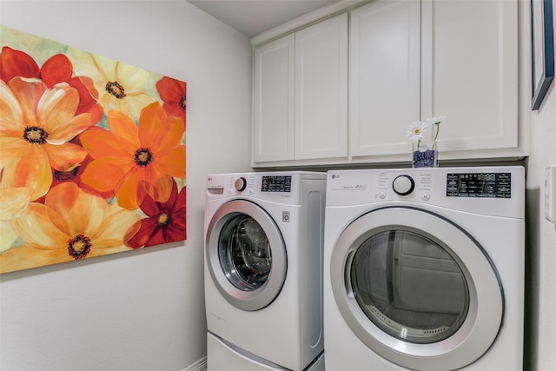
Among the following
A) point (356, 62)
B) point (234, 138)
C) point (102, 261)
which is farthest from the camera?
point (234, 138)

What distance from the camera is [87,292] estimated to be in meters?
1.31

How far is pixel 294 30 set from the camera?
1.88 metres

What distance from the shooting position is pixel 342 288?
3.79 ft

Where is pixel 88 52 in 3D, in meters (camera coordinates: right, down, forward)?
(-0.86, -0.60, 1.27)

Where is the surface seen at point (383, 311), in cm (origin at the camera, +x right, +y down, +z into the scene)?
(43, 52, 115)

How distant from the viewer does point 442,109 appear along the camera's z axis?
1377 mm

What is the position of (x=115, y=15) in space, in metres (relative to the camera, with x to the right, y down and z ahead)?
(-0.81, -0.84, 1.39)

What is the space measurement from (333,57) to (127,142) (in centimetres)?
127

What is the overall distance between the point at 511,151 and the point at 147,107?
5.78 ft

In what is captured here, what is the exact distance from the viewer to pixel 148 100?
1.50 meters

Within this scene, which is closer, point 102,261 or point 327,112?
point 102,261

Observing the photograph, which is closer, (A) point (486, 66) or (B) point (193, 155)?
(A) point (486, 66)

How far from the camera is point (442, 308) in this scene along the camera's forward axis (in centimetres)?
104

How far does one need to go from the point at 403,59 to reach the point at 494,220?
0.96 m

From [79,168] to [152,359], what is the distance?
1.10 m

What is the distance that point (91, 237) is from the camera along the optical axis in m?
1.30

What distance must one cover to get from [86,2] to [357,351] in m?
1.93

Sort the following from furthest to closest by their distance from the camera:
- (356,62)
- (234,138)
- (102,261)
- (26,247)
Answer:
(234,138) > (356,62) > (102,261) > (26,247)

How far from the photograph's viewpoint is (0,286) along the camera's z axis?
1.07 meters

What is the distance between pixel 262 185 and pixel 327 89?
2.59 ft

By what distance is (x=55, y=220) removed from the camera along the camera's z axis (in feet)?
3.90

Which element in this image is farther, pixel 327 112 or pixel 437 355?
pixel 327 112
